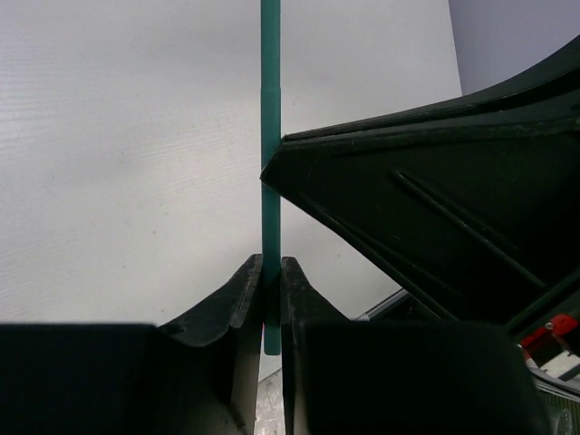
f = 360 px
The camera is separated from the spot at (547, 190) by 9 cm.
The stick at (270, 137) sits 11 cm from the camera.
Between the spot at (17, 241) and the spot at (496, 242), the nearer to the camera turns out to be the spot at (496, 242).
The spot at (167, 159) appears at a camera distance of 33 cm.
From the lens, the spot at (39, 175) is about 27 cm away.
